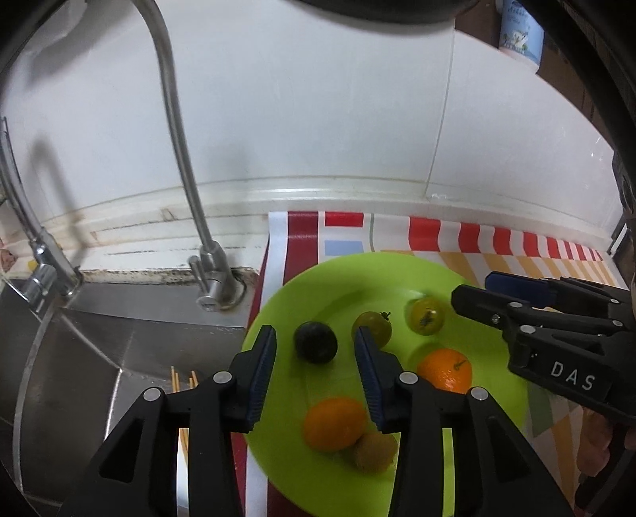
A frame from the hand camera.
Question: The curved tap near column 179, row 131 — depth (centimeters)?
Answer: Estimated at 11.4 cm.

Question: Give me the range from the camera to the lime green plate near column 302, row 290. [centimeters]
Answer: That's 19.1 cm.

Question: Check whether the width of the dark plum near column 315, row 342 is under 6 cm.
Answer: Yes

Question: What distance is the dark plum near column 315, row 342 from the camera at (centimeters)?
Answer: Close to 15.3 cm.

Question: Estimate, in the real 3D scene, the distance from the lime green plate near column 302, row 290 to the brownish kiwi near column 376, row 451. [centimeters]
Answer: It's about 12.8 cm.

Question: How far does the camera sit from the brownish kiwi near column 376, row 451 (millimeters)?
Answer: The depth is 103 mm.

